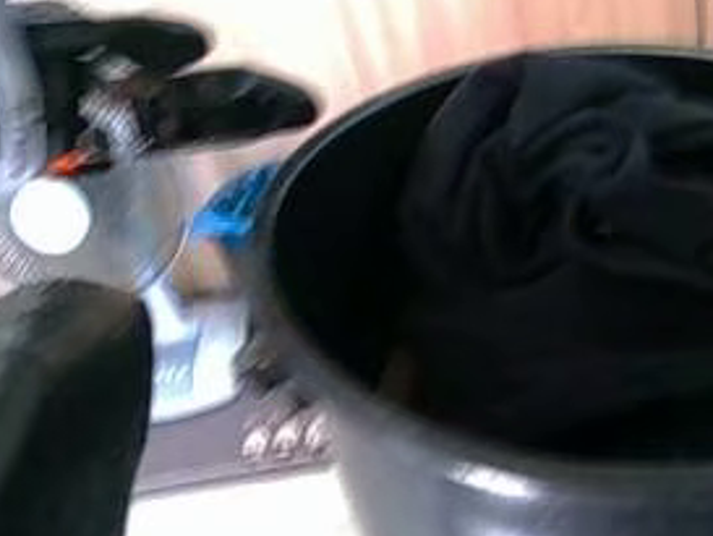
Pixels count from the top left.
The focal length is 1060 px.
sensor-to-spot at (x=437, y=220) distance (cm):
45.8
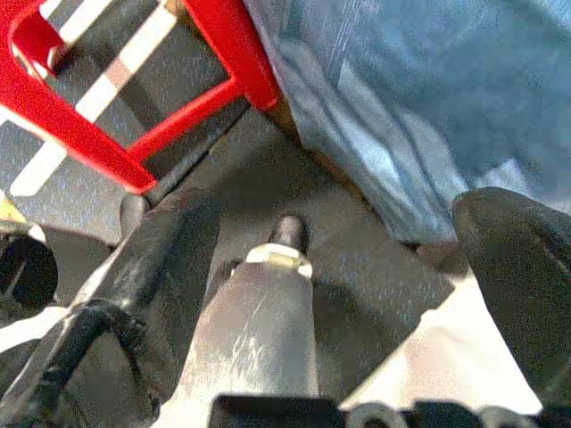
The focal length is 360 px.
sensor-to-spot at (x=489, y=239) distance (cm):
8.5
